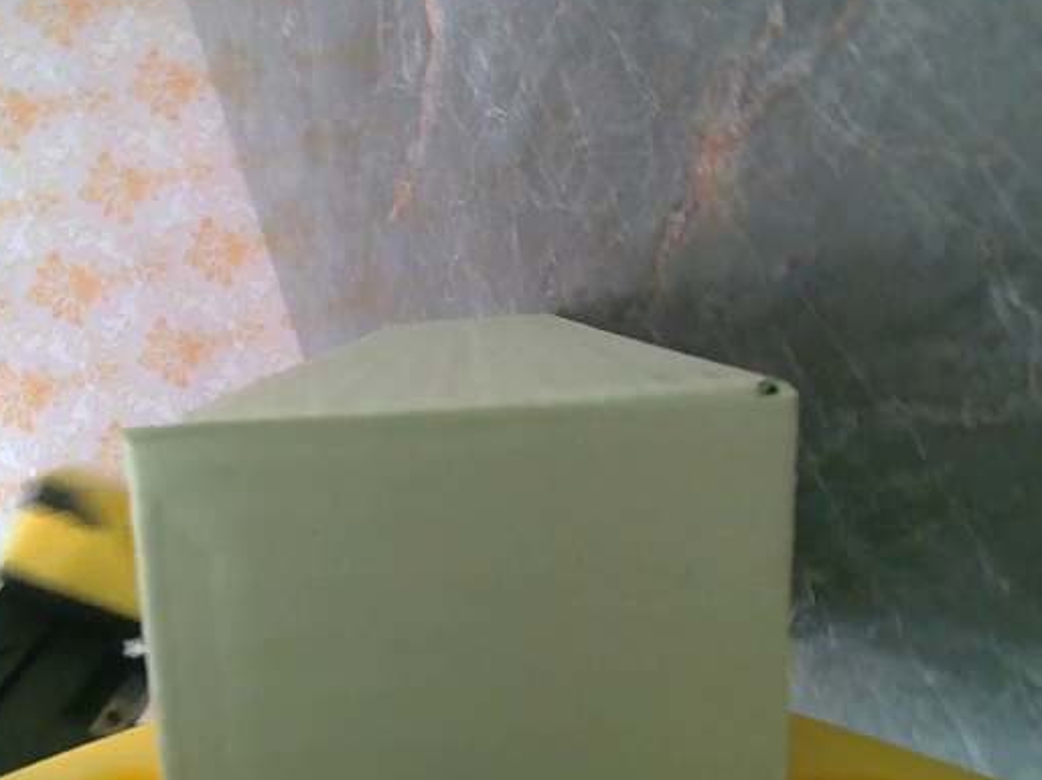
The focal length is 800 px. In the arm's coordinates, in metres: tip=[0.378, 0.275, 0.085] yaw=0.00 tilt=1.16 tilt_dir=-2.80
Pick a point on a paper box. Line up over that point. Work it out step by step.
Paper box: pixel (465, 564)
Spot straight below the gripper: (910, 533)
Error right in the picture: about 0.009 m (measured parallel to the ground, though from here the point appears left of the landing spot)
Error up in the picture: about 0.047 m (measured parallel to the ground, though from here the point appears below the landing spot)
Picture right, in the arm's axes = (cos(yaw), sin(yaw)) = (cos(0.00), sin(0.00)) = (1.000, 0.000)
Picture up, in the arm's axes = (-sin(yaw), cos(yaw)) = (0.000, 1.000)
Move = error right * picture right + error up * picture up = 0.009 * (1.000, 0.000) + 0.047 * (0.000, 1.000) = (0.009, 0.047) m
New position = tip + move = (0.378, 0.275) + (0.009, 0.047) = (0.387, 0.322) m
Length of the move = sqrt(0.009^2 + 0.047^2) = 0.048 m
Lined up before moving (within 0.02 m)? 0.048 >= 0.02, so no
